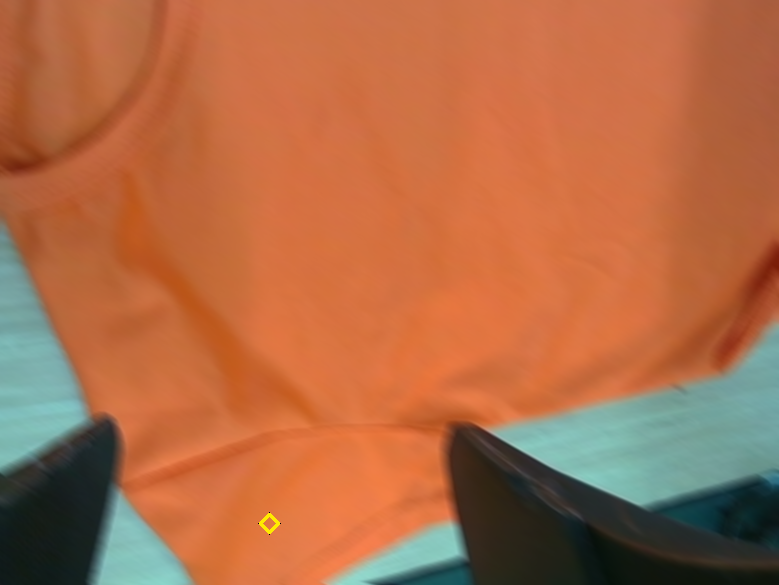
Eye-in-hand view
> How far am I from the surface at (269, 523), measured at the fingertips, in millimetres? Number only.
180
